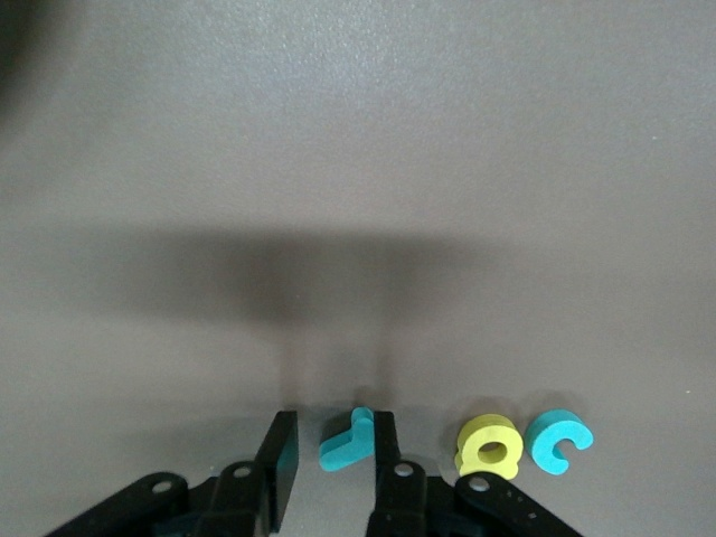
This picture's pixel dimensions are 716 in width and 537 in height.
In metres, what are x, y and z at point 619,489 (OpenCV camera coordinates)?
(0.111, 0.093, 0.186)

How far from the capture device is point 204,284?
5.71 inches

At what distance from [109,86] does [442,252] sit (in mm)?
115

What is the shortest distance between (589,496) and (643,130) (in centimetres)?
15.0

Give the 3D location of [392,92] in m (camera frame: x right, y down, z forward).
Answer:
(0.010, -0.056, 0.134)

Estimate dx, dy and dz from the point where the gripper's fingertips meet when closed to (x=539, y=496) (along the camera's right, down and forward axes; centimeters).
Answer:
(8.6, 3.3, 1.9)

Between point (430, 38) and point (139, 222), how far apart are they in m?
0.11

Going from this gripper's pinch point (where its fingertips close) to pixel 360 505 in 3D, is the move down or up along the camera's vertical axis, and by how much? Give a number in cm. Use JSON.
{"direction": "down", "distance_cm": 3.2}

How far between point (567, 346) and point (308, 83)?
0.431 ft

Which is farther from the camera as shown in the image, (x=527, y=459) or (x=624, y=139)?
(x=527, y=459)

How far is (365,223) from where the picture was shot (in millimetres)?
144

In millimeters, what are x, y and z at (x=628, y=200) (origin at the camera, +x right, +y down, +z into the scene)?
(93, -25, 150)

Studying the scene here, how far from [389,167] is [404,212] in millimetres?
15

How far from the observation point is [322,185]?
140 millimetres

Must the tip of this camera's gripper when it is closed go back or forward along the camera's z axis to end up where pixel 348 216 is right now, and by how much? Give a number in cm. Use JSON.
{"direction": "back", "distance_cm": 2.1}

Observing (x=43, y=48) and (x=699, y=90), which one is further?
(x=699, y=90)

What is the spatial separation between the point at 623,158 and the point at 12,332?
0.702 feet

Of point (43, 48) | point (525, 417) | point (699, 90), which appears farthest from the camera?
point (525, 417)

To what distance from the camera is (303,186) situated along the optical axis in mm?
139

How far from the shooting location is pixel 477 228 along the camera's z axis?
0.486 ft

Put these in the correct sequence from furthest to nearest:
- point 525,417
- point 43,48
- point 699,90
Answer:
1. point 525,417
2. point 699,90
3. point 43,48

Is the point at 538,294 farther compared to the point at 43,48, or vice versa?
the point at 538,294

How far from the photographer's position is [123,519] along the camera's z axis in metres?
0.10

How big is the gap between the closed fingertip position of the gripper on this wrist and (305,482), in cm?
2.4

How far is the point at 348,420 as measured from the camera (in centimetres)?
16.4

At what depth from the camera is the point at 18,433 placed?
15.4 cm

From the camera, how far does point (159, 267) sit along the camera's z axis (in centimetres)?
14.2
